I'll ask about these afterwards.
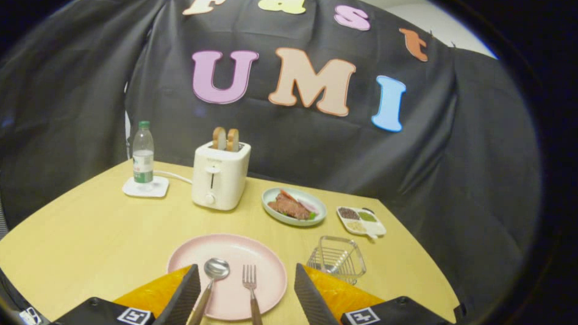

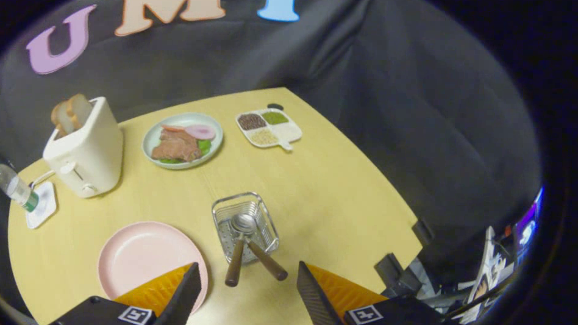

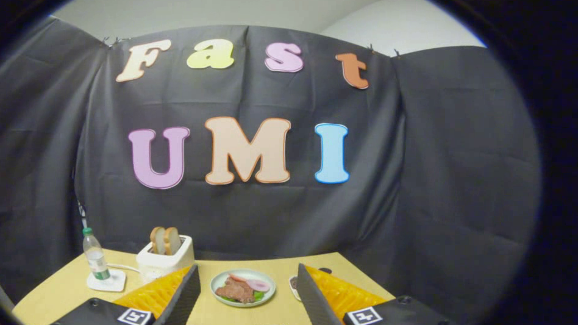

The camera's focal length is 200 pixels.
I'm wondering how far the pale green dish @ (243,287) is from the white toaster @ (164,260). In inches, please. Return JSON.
{"answer_in": 9}

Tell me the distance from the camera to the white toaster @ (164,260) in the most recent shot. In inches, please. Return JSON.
{"answer_in": 13}

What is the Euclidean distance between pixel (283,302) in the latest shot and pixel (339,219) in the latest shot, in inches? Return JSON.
{"answer_in": 19}

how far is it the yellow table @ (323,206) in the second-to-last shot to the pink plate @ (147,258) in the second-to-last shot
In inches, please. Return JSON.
{"answer_in": 14}

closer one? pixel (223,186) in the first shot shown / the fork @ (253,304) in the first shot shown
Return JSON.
{"answer": "fork @ (253,304) in the first shot shown"}

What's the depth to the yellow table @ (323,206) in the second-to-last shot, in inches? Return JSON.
{"answer_in": 16}

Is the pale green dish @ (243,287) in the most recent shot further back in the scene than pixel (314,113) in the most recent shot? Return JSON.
{"answer": false}

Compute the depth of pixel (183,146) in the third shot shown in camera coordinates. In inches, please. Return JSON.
{"answer_in": 28}

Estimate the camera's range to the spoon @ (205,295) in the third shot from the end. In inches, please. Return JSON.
{"answer_in": 8}

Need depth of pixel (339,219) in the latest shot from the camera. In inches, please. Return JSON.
{"answer_in": 32}

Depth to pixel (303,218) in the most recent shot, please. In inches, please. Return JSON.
{"answer_in": 32}

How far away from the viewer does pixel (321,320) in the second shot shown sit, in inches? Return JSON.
{"answer_in": 3}

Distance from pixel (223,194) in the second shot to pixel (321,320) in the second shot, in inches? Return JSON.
{"answer_in": 13}

